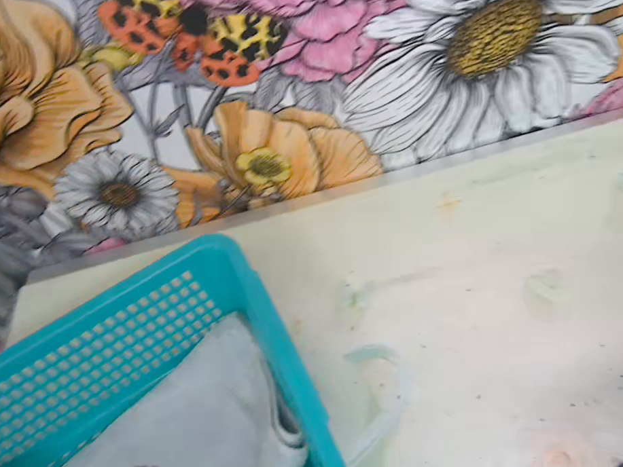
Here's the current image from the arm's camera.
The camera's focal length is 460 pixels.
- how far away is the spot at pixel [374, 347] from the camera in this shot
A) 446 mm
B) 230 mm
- A) 446 mm
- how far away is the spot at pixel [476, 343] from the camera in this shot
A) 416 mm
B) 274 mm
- A) 416 mm
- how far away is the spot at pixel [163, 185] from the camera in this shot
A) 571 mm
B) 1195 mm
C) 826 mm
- A) 571 mm
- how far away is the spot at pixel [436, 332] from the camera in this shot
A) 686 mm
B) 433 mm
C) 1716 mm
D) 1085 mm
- B) 433 mm
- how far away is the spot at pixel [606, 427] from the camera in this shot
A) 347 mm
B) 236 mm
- A) 347 mm
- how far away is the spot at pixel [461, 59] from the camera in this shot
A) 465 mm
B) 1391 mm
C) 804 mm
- A) 465 mm
